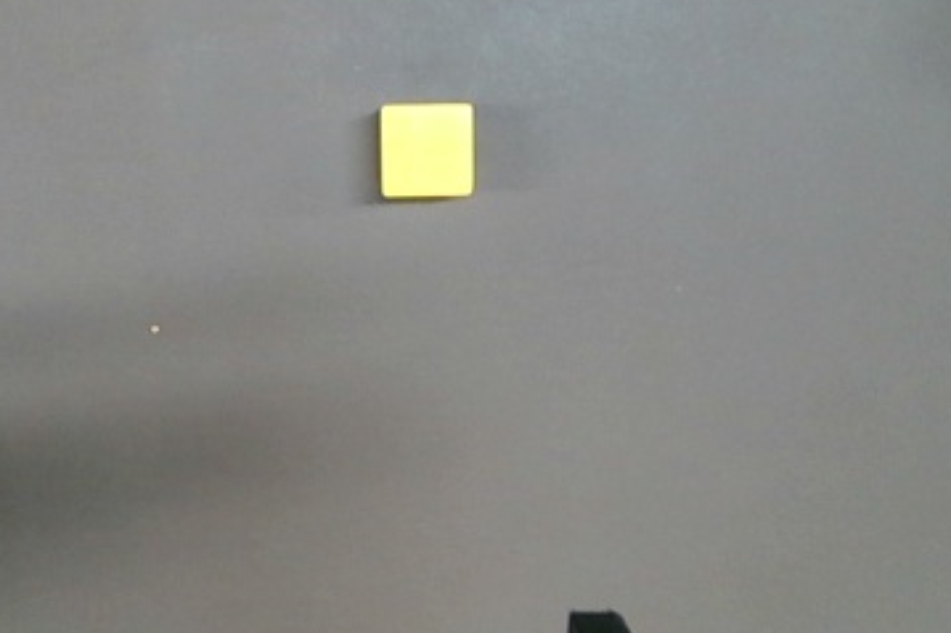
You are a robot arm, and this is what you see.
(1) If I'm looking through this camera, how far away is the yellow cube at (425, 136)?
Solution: Approximately 55.8 cm.
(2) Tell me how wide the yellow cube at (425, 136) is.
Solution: Approximately 4.9 cm.
